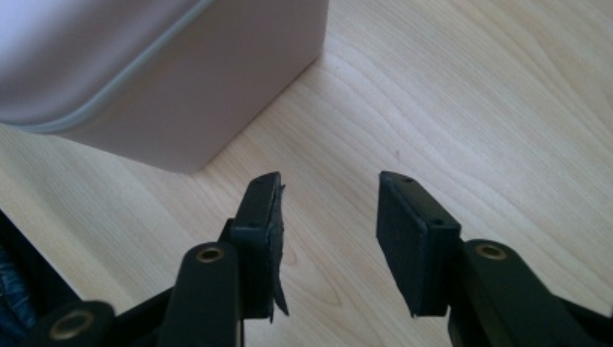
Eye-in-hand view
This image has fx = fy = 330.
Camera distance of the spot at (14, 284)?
roughly 0.256 m
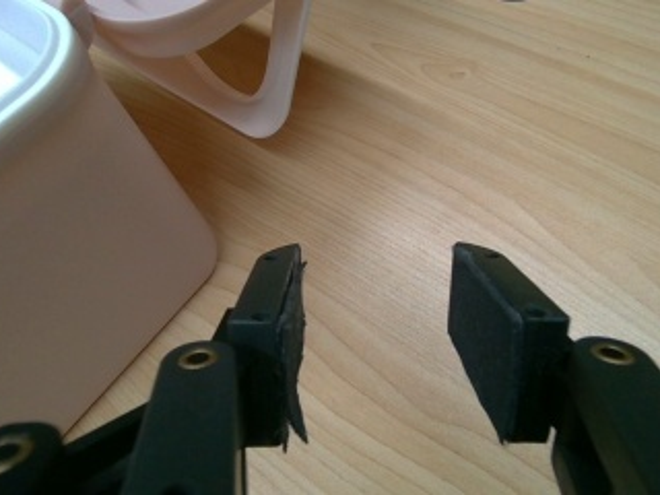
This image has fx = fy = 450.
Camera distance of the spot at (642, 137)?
roughly 0.234 m
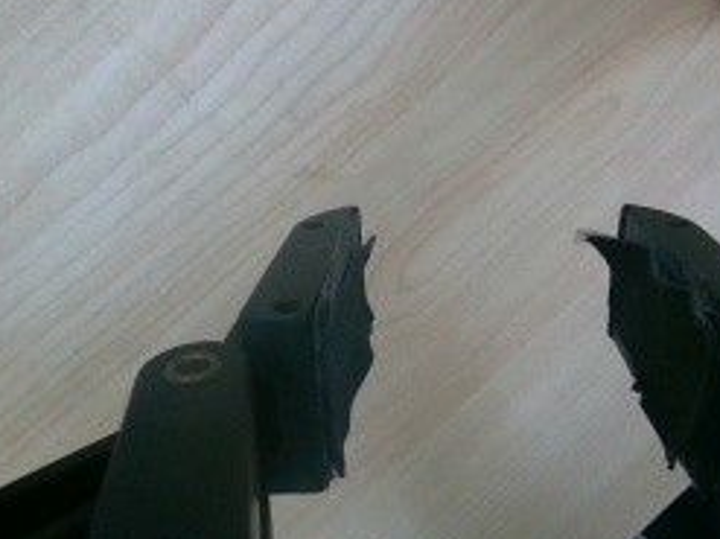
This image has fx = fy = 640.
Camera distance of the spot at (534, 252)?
roughly 0.225 m
